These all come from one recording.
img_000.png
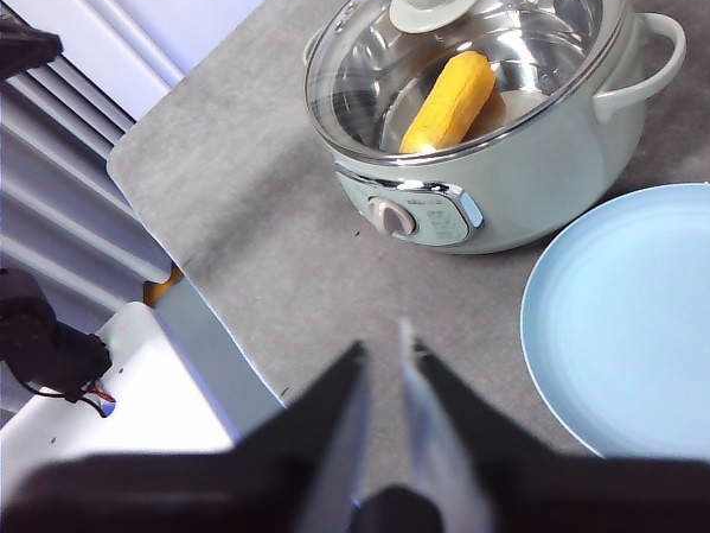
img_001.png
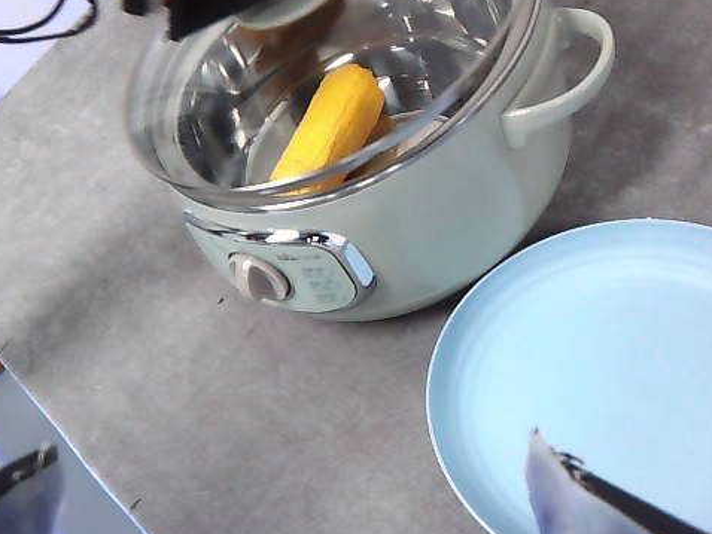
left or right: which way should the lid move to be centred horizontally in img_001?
Right.
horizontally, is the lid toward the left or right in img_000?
Right.
